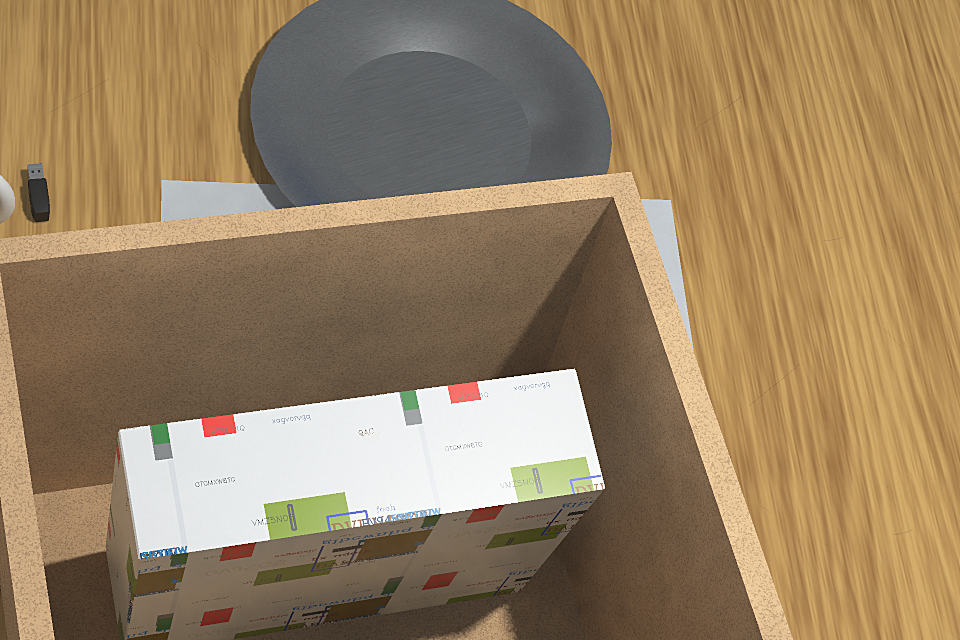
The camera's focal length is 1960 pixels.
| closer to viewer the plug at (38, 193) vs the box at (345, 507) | the box |
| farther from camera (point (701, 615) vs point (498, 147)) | point (498, 147) |
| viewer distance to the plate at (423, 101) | 1185 mm |
